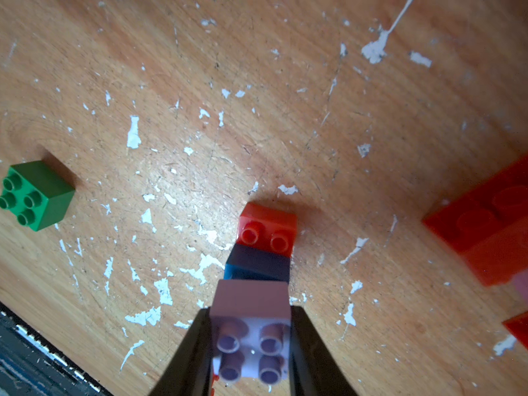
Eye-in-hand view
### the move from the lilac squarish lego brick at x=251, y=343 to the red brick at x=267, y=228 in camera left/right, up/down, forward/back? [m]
right: 0.01, up: 0.04 and forward: 0.03

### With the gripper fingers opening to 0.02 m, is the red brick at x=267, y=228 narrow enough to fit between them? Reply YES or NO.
NO.

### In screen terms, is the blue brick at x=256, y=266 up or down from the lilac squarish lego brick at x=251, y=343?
up

